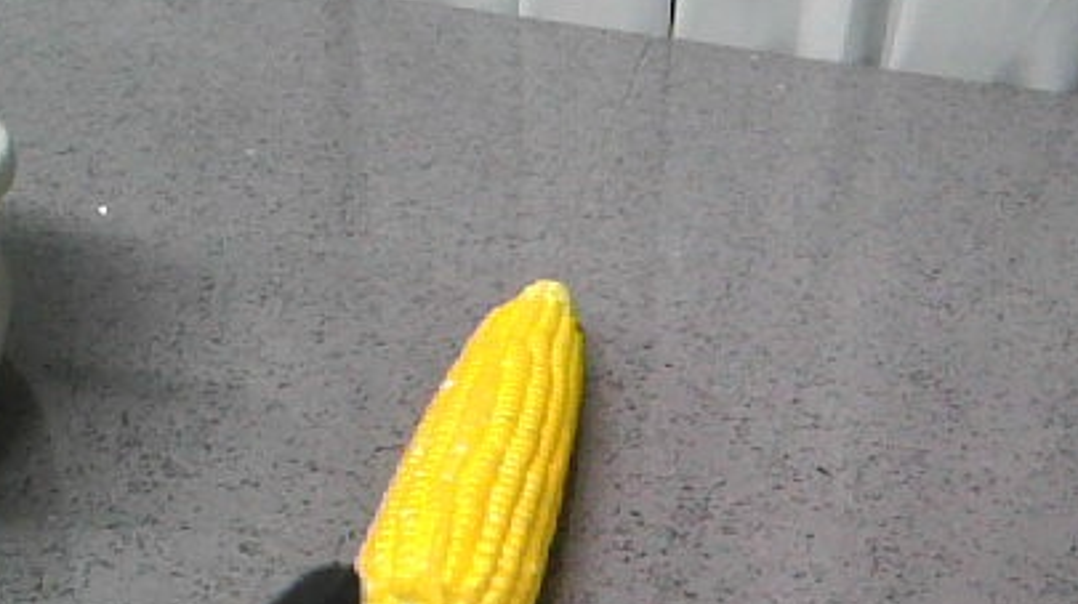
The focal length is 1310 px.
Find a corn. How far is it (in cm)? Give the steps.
Location: (485, 485)
Opposite edges: (405, 448), (562, 515)
Span in the image = √((562 - 405)² + (515 - 448)²) = 171 px
Real span ≈ 5.2 cm
Depth = focal length × real span / span in the image = 1310 × 5.2 / 171 = 39.8 cm
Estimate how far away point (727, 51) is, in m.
0.77
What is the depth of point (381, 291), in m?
0.54
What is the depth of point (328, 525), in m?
0.43
